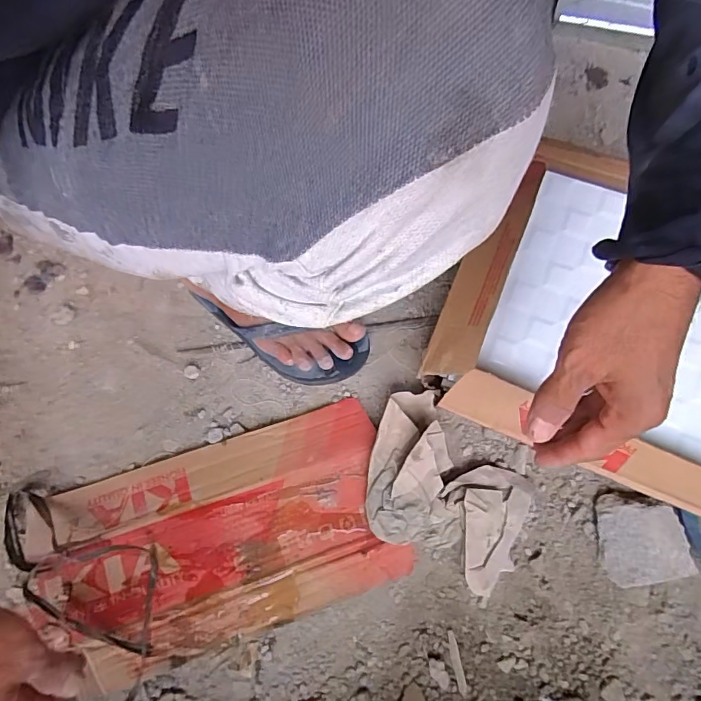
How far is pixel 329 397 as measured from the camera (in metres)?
0.578

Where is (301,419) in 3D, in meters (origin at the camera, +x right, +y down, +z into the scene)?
(-0.058, 0.081, 0.565)

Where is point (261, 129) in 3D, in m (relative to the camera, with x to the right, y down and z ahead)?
(-0.031, -0.076, 0.166)

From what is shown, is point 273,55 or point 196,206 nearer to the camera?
point 273,55

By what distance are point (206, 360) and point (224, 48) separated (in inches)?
17.87

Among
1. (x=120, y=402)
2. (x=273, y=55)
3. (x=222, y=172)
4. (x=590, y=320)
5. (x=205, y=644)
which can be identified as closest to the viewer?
(x=273, y=55)

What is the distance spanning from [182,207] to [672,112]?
0.267 metres

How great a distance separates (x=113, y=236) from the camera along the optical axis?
0.835ft

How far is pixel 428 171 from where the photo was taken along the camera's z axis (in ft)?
0.529

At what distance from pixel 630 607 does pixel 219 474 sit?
475 mm

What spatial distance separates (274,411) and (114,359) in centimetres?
20.0

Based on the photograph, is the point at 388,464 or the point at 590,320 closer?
the point at 590,320

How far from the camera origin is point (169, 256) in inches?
9.53

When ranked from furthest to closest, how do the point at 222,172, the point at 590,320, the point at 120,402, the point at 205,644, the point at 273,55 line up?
the point at 120,402 > the point at 205,644 > the point at 590,320 > the point at 222,172 > the point at 273,55

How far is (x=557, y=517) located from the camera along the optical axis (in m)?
0.554

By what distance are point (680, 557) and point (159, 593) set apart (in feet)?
1.795

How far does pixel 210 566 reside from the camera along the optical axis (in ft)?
1.694

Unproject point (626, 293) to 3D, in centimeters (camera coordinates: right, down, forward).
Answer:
(15.4, -3.2, 26.9)

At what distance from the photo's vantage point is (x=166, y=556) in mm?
519

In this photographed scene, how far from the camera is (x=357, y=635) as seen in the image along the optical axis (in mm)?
515

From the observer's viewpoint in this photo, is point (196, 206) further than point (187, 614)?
No

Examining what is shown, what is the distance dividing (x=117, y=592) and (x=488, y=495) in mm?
407

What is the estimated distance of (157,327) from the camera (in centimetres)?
58.3
